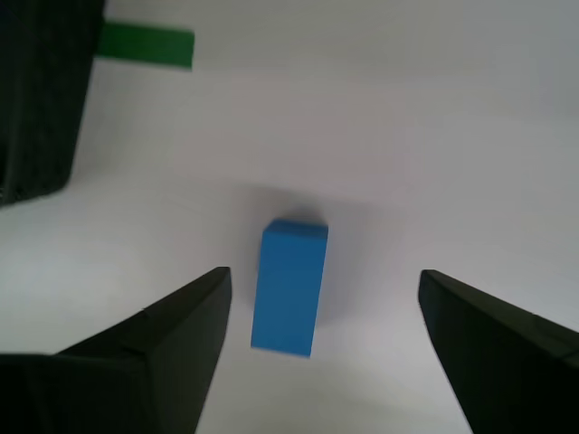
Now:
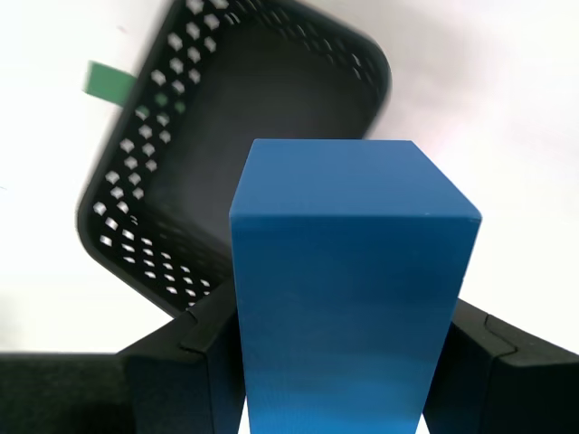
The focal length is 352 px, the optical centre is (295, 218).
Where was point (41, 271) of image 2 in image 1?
out of view
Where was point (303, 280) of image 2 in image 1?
moved
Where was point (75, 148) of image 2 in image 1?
out of view
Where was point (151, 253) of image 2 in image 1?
out of view
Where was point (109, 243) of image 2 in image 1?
out of view
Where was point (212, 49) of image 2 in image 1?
out of view
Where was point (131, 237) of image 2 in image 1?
out of view
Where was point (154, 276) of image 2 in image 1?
out of view
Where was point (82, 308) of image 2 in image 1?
out of view
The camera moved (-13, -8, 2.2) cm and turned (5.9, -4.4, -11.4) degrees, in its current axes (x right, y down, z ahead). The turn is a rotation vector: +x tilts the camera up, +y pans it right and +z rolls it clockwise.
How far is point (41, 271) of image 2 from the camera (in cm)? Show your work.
Match in image 1: out of view, so can't triangulate
Depth: about 29.9 cm
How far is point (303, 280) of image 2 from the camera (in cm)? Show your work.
Match in image 1: it moved, so can't triangulate
Depth: about 6.1 cm
